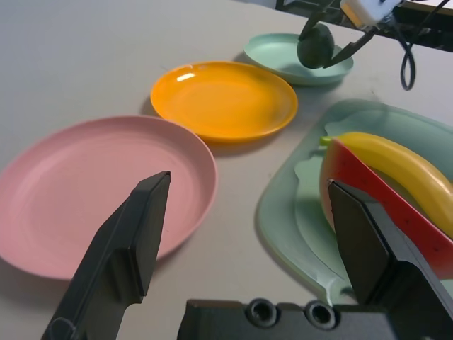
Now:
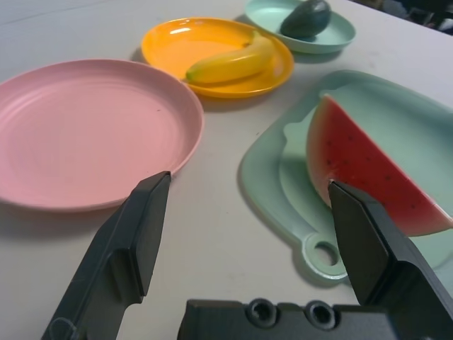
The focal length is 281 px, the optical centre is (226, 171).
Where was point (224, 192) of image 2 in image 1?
[244, 241]
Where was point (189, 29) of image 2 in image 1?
[194, 75]
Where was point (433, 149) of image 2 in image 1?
[447, 174]
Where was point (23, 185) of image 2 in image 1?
[49, 251]
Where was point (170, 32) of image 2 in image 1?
[178, 80]
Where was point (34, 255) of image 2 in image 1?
hidden
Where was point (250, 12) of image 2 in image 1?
[249, 50]
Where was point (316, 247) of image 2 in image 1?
[341, 293]
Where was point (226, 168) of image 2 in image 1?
[243, 216]
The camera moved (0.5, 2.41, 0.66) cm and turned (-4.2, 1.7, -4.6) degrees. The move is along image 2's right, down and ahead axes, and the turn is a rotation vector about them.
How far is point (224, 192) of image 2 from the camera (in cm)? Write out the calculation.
Same point in image 1: (244, 241)
Lens distortion: small
Corrected for the turn = (244, 241) rotated by (4.2, -1.7, 4.6) degrees = (231, 220)
Disparity in y = 220 − 192 = 28 px
Pixels from centre = 220 − 171 = 49 px
Depth = (focal length × move down − pixels from centre × move ahead) ÷ disparity = (281 × 2.41 − 49 × 0.66) ÷ 28 = (677.21 − 32.34) ÷ 28 = 644.87 ÷ 28 = 23.0 cm
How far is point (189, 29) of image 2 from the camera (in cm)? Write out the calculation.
Same point in image 1: (194, 75)
Lens distortion: small
Corrected for the turn = (194, 75) rotated by (4.2, -1.7, 4.6) degrees = (193, 48)
Disparity in y = 48 − 29 = 19 px
Pixels from centre = 48 − 171 = -123 px
Depth = (focal length × move down − pixels from centre × move ahead) ÷ disparity = (281 × 2.41 − (-123) × 0.66) ÷ 19 = (677.21 − (-81.18)) ÷ 19 = 758.39 ÷ 19 = 39.9 cm
